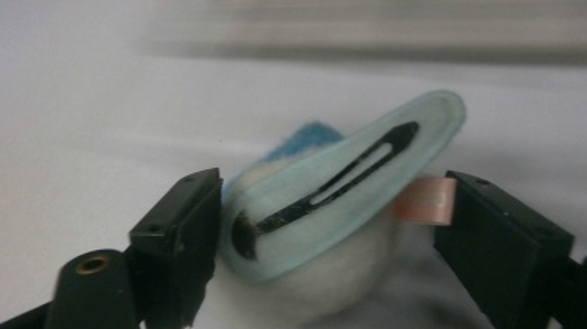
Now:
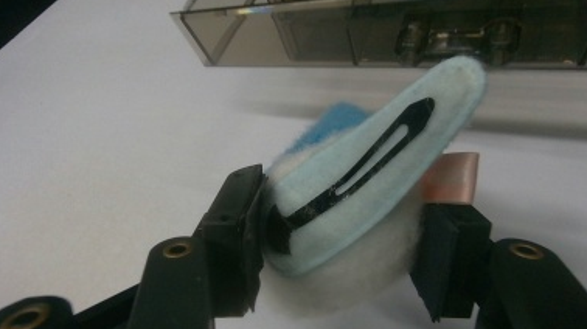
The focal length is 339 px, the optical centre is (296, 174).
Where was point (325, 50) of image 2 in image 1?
out of view
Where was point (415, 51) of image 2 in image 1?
out of view
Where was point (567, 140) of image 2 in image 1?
[519, 66]
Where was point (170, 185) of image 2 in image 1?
[60, 148]
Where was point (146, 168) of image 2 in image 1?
[35, 129]
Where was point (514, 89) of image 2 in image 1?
[462, 7]
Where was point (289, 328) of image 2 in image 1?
hidden
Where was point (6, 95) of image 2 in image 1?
out of view
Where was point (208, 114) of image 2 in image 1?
[110, 60]
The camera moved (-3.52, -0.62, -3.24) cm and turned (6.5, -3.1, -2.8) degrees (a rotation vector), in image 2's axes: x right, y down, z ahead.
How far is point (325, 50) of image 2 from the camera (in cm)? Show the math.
In image 1: out of view, so can't triangulate
Depth by eye ~ 13.2 cm
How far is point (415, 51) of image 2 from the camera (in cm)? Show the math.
In image 1: out of view, so can't triangulate
Depth by eye ~ 10.8 cm
